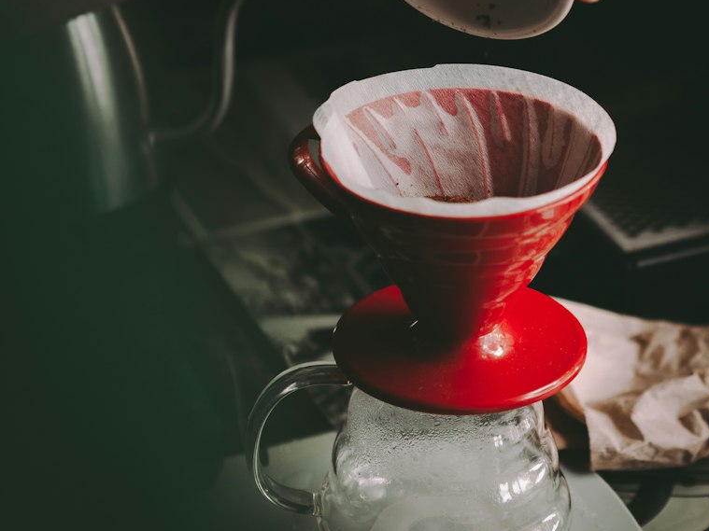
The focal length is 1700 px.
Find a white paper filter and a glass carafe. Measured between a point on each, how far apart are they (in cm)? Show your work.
White paper filter: at (463, 138), depth ≈ 68.0 cm
Glass carafe: at (426, 490), depth ≈ 69.2 cm
Gap in the image plane ≈ 14.4 cm
Depth gap = 69.2 − 68.0 = 1.2 cm
Distance = √(gap in the image plane² + depth gap²) = √(14.4² + 1.2²) = 14.4 cm
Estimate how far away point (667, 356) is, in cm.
83.5
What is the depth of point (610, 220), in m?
0.906
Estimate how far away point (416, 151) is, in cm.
67.9
